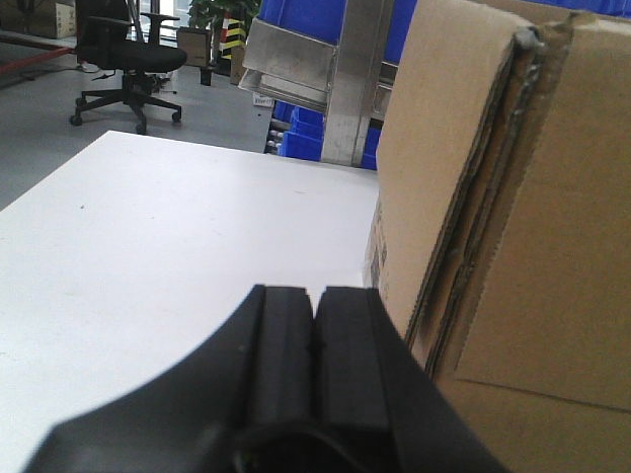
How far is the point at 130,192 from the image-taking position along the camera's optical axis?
55.7cm

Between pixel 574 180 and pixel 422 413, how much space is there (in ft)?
0.339

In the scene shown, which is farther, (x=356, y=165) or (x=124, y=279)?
(x=356, y=165)

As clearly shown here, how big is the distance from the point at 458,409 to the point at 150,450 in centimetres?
19.0

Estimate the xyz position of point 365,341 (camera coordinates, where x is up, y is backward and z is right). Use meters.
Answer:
(-0.019, -0.093, 0.009)

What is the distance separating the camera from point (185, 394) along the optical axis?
71mm

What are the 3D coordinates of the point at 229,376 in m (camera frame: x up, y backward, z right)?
(-0.021, -0.077, -0.013)

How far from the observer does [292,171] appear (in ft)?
2.272

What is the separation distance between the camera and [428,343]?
200mm

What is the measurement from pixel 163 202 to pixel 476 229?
0.453 meters

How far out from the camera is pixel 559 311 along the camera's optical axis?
0.178m

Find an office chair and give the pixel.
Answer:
(129, 59)

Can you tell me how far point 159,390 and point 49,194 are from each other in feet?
1.711

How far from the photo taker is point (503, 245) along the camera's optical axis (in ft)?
0.527

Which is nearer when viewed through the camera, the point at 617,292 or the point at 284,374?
the point at 284,374

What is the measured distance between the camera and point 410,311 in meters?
0.212

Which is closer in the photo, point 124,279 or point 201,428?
point 201,428

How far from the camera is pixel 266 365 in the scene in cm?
8.6
